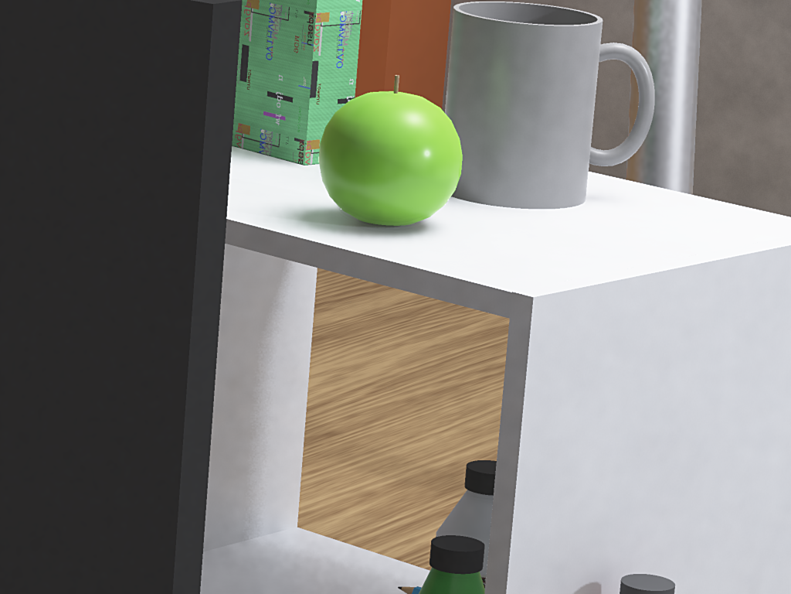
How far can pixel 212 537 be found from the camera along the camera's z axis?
7.503 ft

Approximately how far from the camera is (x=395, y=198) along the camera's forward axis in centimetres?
190.8

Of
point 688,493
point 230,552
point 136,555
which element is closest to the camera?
point 136,555

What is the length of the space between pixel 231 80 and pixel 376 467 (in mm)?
1260

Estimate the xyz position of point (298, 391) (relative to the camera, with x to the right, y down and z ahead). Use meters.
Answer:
(-0.066, 0.065, 2.326)

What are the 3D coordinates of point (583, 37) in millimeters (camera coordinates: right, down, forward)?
(111, -153, 2014)

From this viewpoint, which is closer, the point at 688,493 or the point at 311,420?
the point at 688,493

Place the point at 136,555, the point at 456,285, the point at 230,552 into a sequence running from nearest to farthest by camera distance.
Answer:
the point at 136,555
the point at 456,285
the point at 230,552

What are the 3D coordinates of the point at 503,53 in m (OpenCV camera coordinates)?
(0.064, -0.143, 2.004)

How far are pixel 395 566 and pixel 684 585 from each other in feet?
1.181

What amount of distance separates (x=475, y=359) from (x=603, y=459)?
1.055 m

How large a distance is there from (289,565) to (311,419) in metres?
0.431

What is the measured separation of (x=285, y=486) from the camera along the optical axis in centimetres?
233.7

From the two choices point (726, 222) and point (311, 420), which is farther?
point (311, 420)

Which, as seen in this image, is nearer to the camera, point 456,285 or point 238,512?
point 456,285

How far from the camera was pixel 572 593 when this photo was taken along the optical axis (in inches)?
73.95

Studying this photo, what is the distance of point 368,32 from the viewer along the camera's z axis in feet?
11.984

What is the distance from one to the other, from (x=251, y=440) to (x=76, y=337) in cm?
93.3

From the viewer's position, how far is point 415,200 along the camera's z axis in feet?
6.273

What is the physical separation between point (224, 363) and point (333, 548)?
15.5 cm

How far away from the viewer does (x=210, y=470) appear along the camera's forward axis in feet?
7.451

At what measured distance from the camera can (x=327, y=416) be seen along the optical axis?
2.704 metres

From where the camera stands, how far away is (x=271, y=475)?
232.2 cm
